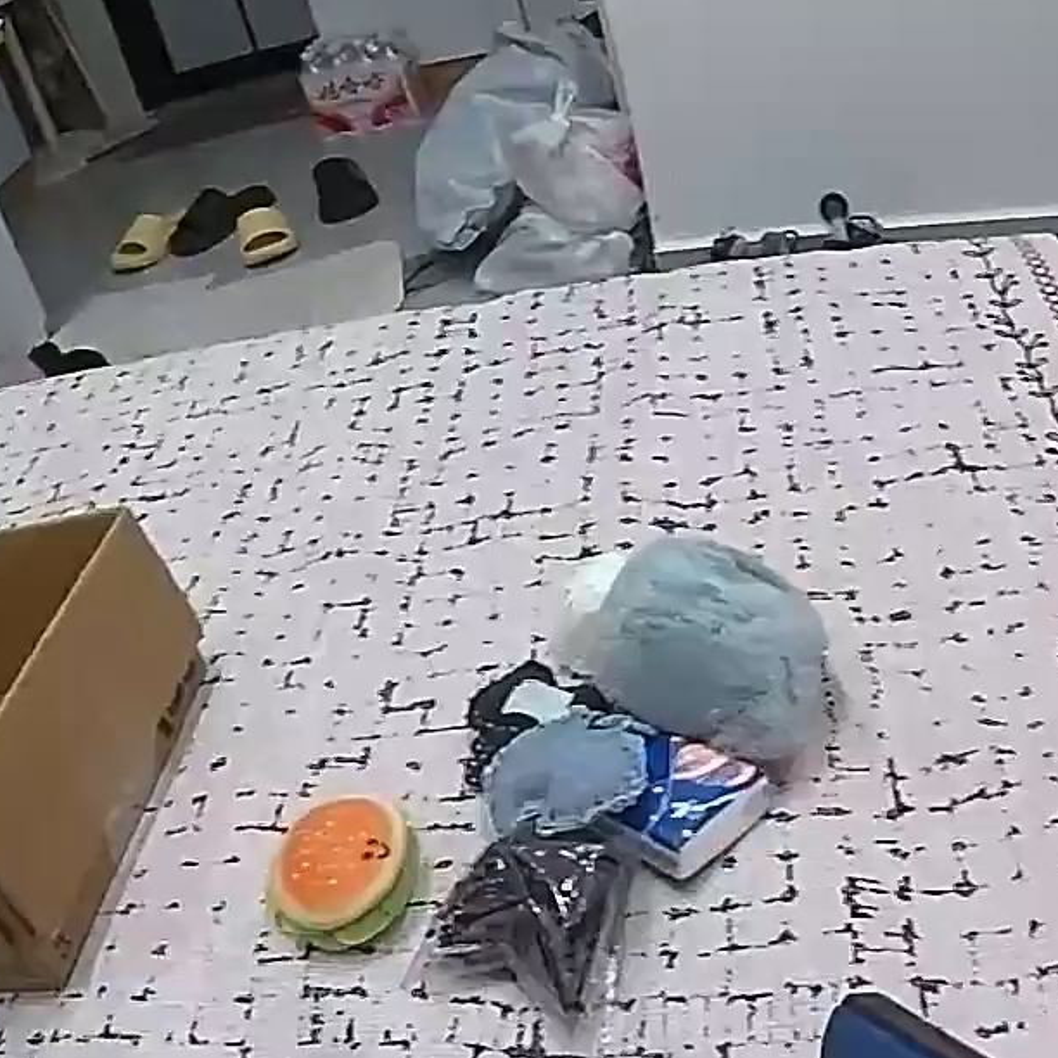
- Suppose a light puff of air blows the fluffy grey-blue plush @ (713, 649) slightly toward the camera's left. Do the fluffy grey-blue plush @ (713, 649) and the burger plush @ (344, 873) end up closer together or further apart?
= closer together
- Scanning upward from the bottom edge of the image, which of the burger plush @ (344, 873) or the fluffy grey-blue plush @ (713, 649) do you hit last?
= the fluffy grey-blue plush
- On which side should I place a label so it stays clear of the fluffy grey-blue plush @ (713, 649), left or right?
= left
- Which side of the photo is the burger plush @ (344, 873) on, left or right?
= left
